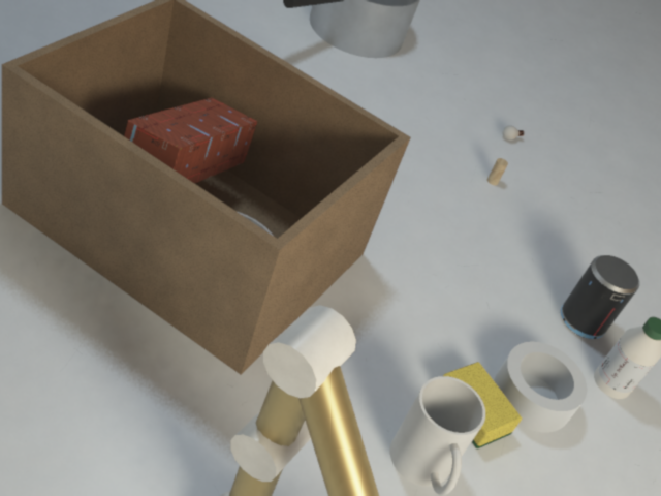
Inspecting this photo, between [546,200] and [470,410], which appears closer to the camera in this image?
[470,410]

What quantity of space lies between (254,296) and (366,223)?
26.0 cm

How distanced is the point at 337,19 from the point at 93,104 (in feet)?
1.967

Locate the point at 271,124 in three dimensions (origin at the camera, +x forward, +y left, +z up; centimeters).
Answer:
(121.2, 8.4, 17.4)

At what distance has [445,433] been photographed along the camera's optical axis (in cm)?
93.0

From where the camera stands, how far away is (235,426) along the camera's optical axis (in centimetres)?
99.5

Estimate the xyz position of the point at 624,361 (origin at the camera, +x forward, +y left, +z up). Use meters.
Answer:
(1.143, -0.395, -0.152)

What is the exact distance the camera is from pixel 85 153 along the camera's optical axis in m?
0.994

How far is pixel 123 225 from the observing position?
1.024 meters

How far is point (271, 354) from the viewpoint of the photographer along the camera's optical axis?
673 millimetres

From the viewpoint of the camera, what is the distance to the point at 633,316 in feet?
4.323

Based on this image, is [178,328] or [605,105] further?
[605,105]

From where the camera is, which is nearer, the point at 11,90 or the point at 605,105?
the point at 11,90

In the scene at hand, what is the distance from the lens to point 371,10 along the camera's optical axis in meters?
1.579

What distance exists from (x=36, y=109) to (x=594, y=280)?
0.765 metres

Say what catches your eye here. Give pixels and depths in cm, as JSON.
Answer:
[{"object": "can", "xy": [599, 297], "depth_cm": 119.7}, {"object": "bottle", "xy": [631, 359], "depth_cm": 113.3}, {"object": "box", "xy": [194, 137], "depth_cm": 106.9}, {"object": "mug", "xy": [433, 444], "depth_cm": 94.9}]

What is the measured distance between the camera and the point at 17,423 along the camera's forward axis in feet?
3.045

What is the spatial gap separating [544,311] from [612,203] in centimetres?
35.9
